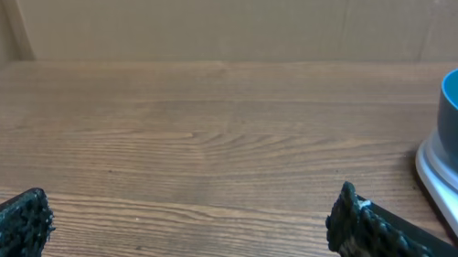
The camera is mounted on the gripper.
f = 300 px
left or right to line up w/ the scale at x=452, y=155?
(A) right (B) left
A
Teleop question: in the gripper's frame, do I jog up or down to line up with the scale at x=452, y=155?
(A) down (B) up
A
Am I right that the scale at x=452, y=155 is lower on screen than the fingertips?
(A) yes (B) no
B
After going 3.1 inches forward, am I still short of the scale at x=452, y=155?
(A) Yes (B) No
A
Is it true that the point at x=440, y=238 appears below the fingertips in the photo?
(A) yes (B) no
A
